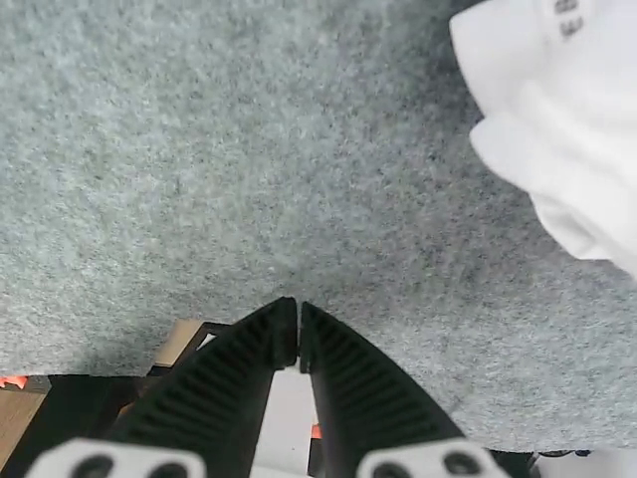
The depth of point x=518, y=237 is 7.1 inches.
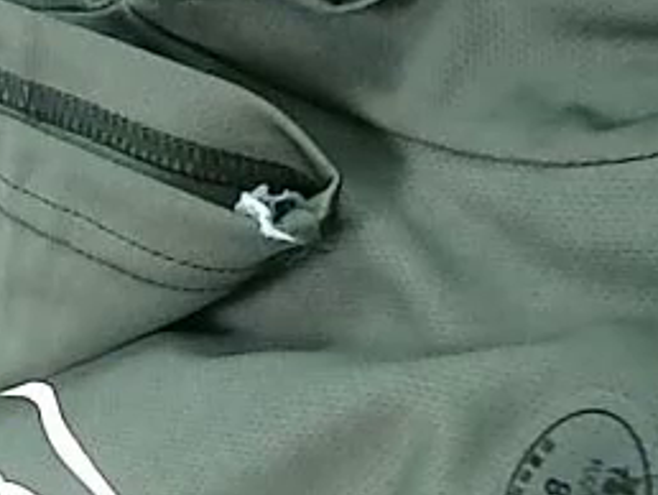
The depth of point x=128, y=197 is 7.9 inches.
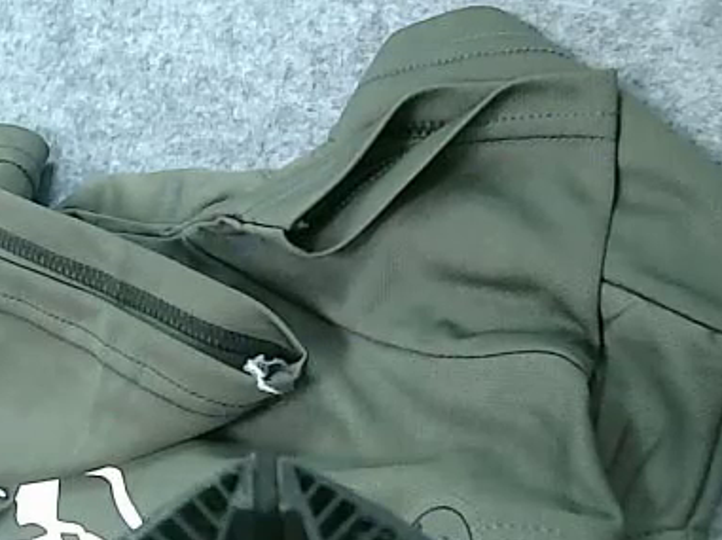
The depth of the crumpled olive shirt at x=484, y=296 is 9.4 inches.
